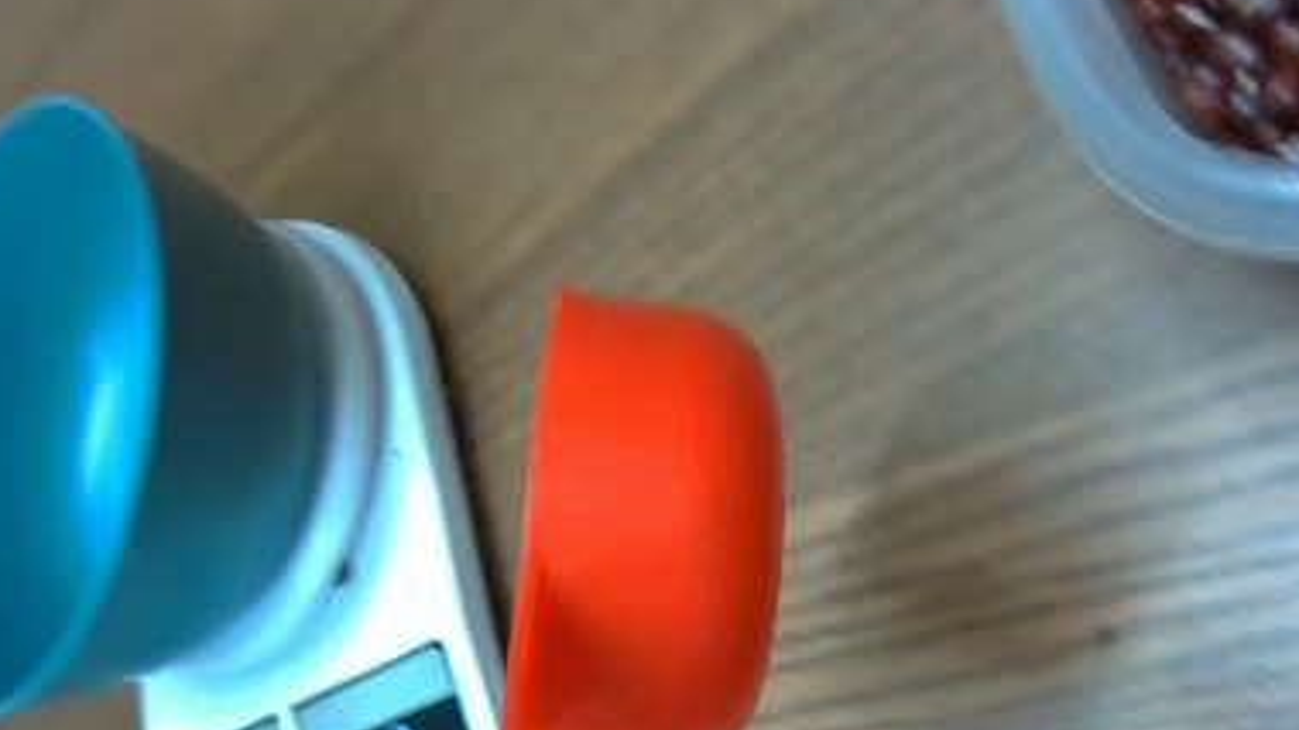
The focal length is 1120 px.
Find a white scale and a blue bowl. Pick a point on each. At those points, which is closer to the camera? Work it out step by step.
White scale: at (323, 718), depth ≈ 32.3 cm
Blue bowl: at (107, 358), depth ≈ 37.6 cm
Compare the depths: 32.3 < 37.6
Closer to the camera: white scale
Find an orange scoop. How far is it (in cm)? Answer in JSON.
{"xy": [649, 574], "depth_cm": 12.5}
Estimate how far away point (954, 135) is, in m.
0.244
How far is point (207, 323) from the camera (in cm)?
26.2
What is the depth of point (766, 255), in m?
0.271
